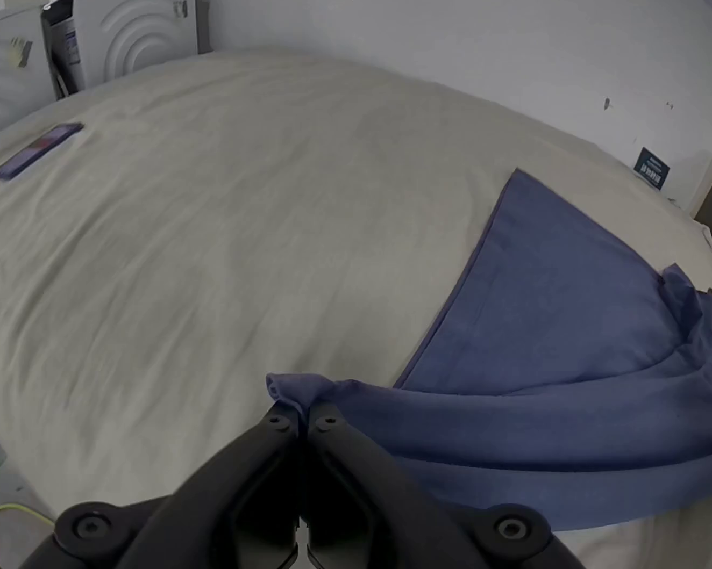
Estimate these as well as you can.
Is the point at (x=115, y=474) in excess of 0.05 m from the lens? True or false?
True.

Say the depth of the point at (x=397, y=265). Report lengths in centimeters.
21.5 cm.

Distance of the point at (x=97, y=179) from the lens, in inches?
8.7 in.

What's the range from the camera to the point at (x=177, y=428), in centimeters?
11.7 cm.

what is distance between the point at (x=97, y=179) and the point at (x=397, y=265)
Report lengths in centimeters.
30.7 cm.

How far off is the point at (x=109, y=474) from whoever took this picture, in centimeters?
9.2 cm.

